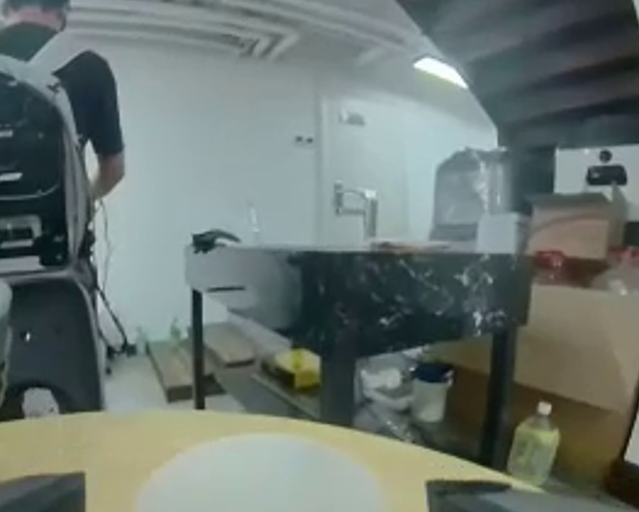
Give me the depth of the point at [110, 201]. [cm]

241.6

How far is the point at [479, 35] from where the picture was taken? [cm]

208.5

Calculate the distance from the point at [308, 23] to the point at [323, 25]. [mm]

164

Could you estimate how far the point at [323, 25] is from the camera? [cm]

265.5

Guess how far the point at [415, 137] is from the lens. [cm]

396.6

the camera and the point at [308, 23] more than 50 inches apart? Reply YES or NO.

YES

